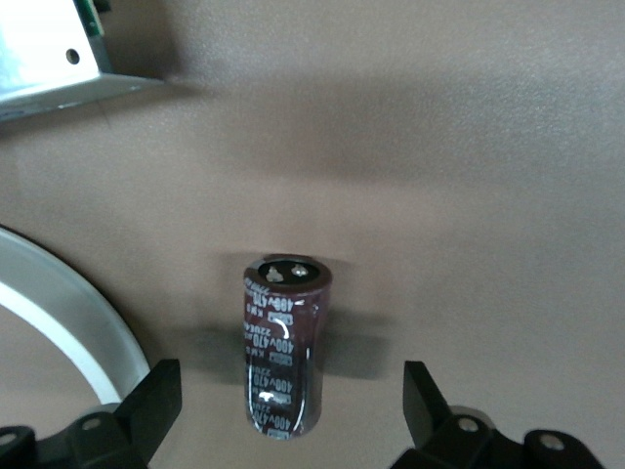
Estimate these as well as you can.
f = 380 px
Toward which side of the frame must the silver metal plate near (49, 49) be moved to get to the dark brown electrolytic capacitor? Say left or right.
Right

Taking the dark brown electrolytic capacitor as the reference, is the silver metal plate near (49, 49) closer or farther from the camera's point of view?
Closer

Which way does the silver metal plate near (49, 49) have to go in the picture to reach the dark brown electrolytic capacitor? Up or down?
Down

